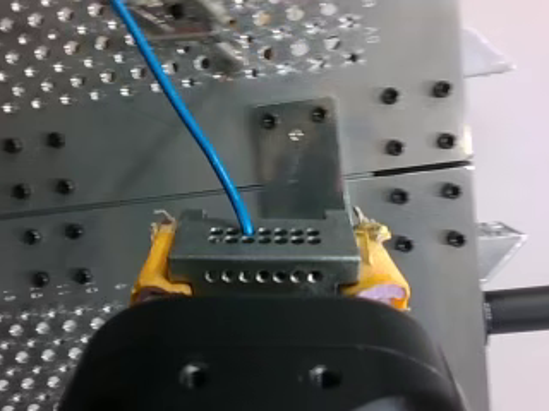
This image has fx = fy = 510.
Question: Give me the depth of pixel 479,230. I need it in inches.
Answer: 13.7

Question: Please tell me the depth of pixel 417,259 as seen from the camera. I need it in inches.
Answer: 13.5

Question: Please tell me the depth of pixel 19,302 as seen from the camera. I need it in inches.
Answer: 14.1

